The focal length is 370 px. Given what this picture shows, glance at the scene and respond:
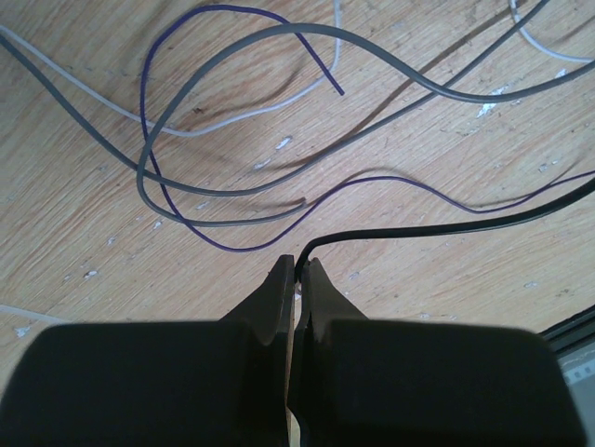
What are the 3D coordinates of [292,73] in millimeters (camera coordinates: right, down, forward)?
(-2, -65, 157)

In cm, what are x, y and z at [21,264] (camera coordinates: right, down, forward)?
(-14.8, 2.2, 19.3)

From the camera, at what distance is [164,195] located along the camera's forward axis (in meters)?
0.181

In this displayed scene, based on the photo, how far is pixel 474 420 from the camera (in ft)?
0.095

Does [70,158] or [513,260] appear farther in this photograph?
[513,260]

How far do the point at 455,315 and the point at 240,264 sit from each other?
0.180 m

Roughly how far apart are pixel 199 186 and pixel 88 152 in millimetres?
51

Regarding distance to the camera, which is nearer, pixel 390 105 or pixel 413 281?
pixel 390 105

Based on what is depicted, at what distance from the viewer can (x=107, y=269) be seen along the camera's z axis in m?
0.204

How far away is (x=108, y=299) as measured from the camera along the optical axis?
0.714ft

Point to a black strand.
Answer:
(446, 226)

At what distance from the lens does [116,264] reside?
7.99 inches

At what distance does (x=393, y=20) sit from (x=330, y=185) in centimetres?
8.2

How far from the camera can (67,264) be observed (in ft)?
0.647

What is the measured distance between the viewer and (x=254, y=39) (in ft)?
0.478

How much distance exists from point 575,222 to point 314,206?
0.185m

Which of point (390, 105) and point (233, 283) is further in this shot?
point (233, 283)

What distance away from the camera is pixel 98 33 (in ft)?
0.446
